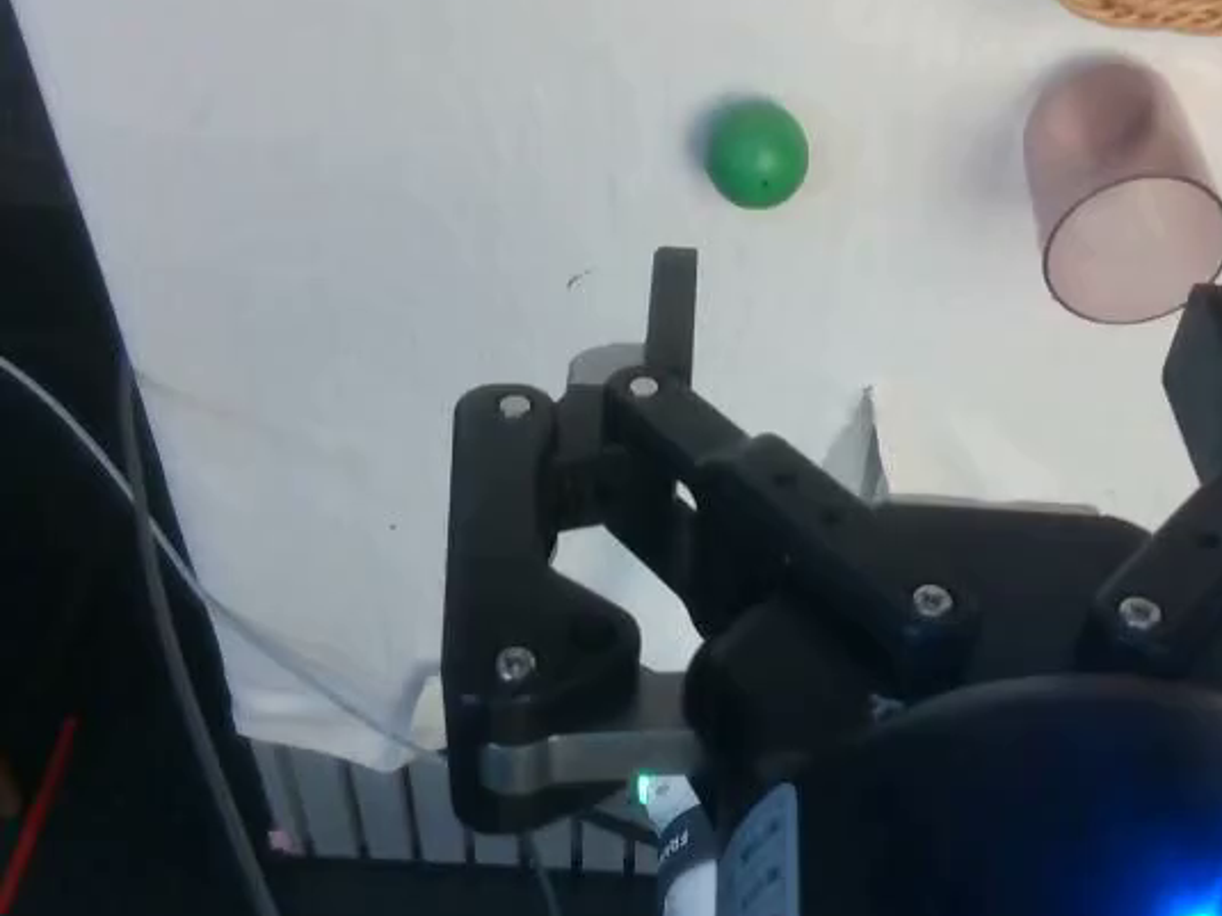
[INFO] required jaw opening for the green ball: 0.040 m.
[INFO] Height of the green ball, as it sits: 0.037 m.
